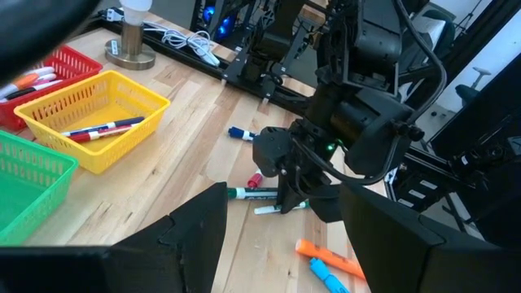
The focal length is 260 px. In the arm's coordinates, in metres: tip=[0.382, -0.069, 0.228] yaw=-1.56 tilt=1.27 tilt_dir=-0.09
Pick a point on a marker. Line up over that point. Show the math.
Marker: pixel (238, 194)
Where the gripper would land: below the picture
Offset right in the picture ≈ 0.024 m
Offset up in the picture ≈ 0.191 m
Picture right, in the arm's axes = (cos(yaw), sin(yaw)) = (cos(-1.56), sin(-1.56)) = (0.011, -1.000)
Picture up, in the arm's axes = (-sin(yaw), cos(yaw)) = (1.000, 0.011)
Move = offset right · picture right + offset up · picture up = 0.024 · (0.011, -1.000) + 0.191 · (1.000, 0.011) = (0.191, -0.022) m
Target = tip + move = (0.382, -0.069) + (0.191, -0.022) = (0.573, -0.091) m
Length of the move = √(0.191² + (-0.022)²) = 0.192 m
Lined up already (within 0.02 m)? 0.192 ≥ 0.02, so no
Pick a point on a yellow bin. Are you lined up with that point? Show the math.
Yellow bin: pixel (107, 98)
Where the gripper would land: below the picture
Offset right in the picture ≈ -0.211 m
Offset up in the picture ≈ 0.309 m
Picture right, in the arm's axes = (cos(yaw), sin(yaw)) = (cos(-1.56), sin(-1.56)) = (0.011, -1.000)
Picture up, in the arm's axes = (-sin(yaw), cos(yaw)) = (1.000, 0.011)
Move = offset right · picture right + offset up · picture up = -0.211 · (0.011, -1.000) + 0.309 · (1.000, 0.011) = (0.307, 0.214) m
Target = tip + move = (0.382, -0.069) + (0.307, 0.214) = (0.689, 0.145) m
Length of the move = √(0.307² + 0.214²) = 0.374 m
Lined up (within 0.02 m)? 0.374 ≥ 0.02, so no
